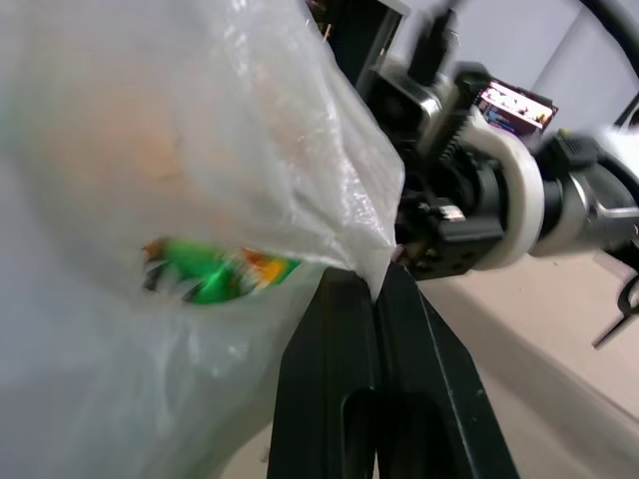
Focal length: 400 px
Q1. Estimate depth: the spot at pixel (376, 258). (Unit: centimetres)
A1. Around 7.7 cm.

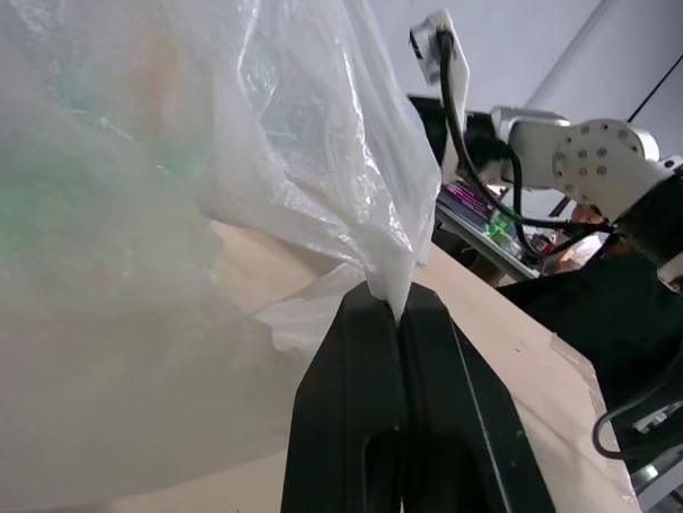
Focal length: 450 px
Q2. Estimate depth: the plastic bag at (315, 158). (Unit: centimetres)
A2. Around 8.9 cm.

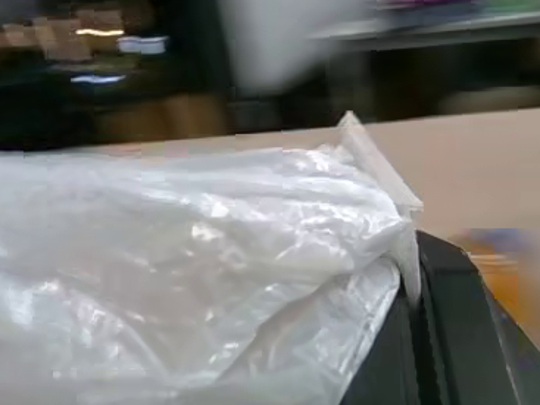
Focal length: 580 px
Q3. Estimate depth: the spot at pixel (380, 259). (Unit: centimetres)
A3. Around 7.8 cm.

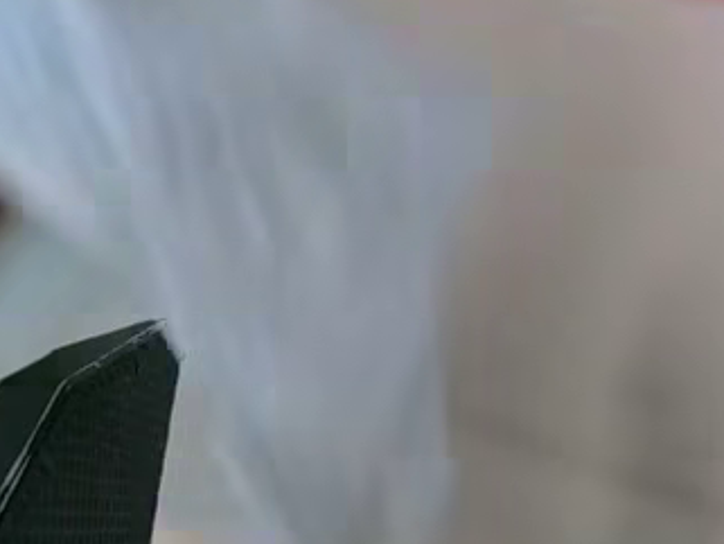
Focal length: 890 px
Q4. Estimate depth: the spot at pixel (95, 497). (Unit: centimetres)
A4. Around 7.7 cm.

